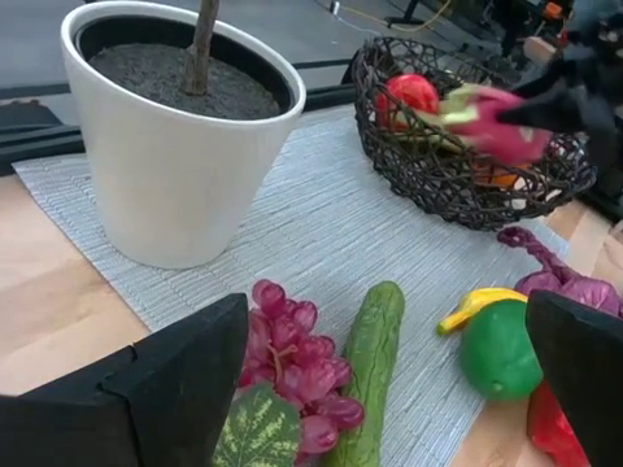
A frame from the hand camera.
Between the spot at (338, 75) and the spot at (408, 244), the one that comes first in depth is the spot at (408, 244).
The nearer to the camera, of the spot at (573, 279) and the spot at (522, 323), is the spot at (522, 323).
The distance of the spot at (209, 422) from the grey mat at (318, 222) is about 320 millimetres.
Checking the spot at (319, 371) against the grey mat at (318, 222), the one with less depth is the spot at (319, 371).
